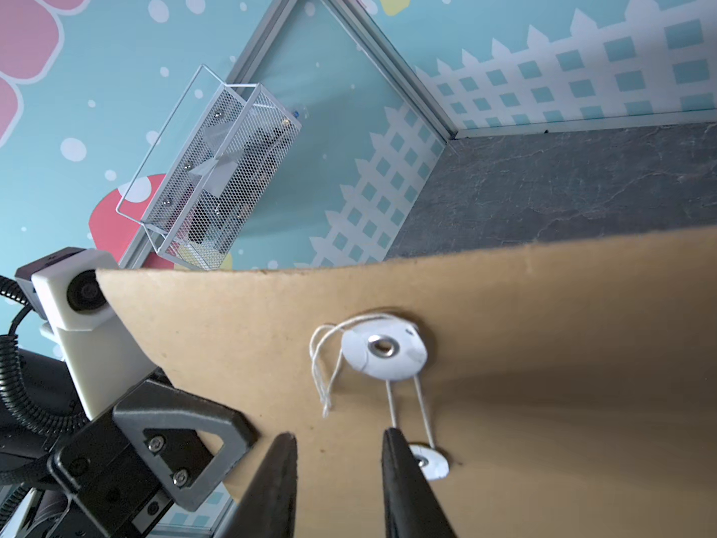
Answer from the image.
greater camera distance (pixel column 382, row 236, pixel column 333, row 345) - pixel column 382, row 236
straight-line distance pixel column 58, row 0 to pixel column 34, row 286 - 50.7 cm
measured depth of pixel column 34, row 286 - 14.8 cm
sensor-to-pixel column 58, row 0 distance - 42.4 cm
distance from camera to pixel column 117, row 282 - 11.8 cm
pixel column 682, row 51 or pixel column 336, row 373 farther away - pixel column 682, row 51
